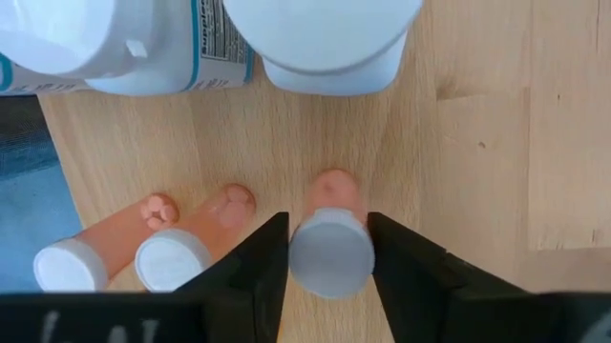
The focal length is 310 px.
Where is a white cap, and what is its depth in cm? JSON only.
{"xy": [331, 255], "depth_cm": 9.1}
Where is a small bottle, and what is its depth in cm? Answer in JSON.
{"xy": [81, 261], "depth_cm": 11.9}
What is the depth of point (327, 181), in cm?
14.4
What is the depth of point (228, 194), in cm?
15.8
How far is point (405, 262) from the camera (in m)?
0.077
